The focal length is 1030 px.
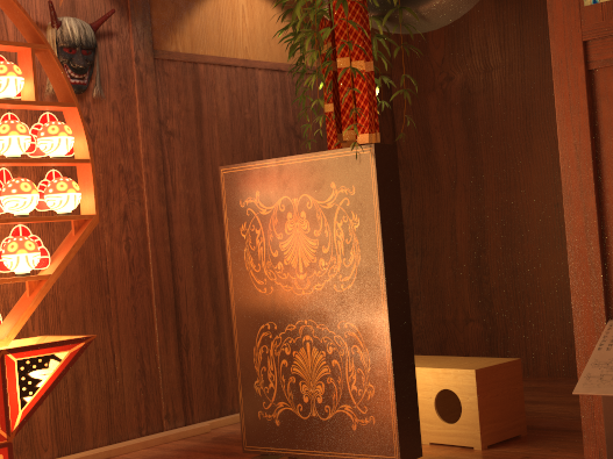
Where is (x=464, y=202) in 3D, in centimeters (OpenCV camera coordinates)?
(97, -16, 622)

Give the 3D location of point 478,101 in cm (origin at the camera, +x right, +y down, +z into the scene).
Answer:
(103, -77, 611)

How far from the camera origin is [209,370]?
17.5 ft

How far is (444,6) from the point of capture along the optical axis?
12.7ft

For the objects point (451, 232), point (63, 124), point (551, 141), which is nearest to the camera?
point (63, 124)

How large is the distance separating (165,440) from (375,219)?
180 cm

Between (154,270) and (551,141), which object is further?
(551,141)

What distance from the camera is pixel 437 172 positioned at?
635cm

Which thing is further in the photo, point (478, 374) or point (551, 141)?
point (551, 141)

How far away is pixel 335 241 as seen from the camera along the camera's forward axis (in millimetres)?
3939

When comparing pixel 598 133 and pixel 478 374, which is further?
pixel 478 374

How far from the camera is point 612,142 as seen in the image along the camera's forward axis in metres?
3.39

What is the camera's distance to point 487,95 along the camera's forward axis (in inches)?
239

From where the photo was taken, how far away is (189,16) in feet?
17.6

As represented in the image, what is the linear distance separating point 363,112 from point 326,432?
1255mm

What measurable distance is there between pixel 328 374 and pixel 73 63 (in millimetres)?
1922

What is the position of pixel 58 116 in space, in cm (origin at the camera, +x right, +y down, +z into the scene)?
(-113, -51, 478)

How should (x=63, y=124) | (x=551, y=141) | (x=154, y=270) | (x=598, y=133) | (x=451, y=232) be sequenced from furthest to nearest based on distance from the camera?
1. (x=451, y=232)
2. (x=551, y=141)
3. (x=154, y=270)
4. (x=63, y=124)
5. (x=598, y=133)

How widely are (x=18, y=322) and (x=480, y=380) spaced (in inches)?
71.6

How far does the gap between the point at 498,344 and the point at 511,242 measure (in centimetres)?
63

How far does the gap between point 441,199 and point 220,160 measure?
1563 millimetres

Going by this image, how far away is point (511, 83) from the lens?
5.95m

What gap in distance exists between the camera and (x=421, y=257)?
6469mm
